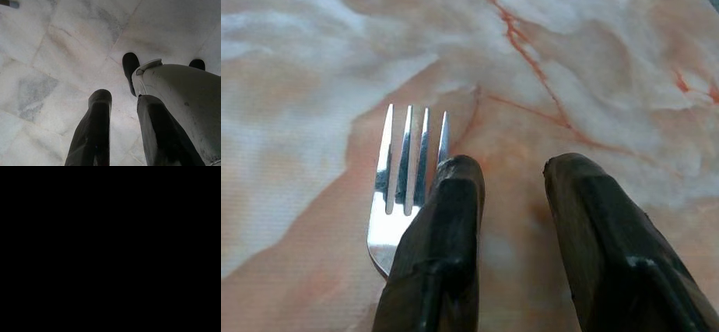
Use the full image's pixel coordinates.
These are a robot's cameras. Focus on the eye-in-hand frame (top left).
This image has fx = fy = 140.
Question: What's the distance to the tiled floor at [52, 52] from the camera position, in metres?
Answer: 0.616 m

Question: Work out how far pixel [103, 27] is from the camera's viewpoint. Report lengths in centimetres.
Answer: 58.6 cm

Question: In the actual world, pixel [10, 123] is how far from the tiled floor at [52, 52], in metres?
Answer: 0.419 m

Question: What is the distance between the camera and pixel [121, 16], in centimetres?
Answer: 57.5 cm

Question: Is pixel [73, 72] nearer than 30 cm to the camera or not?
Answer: no

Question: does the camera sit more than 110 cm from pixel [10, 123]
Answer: no

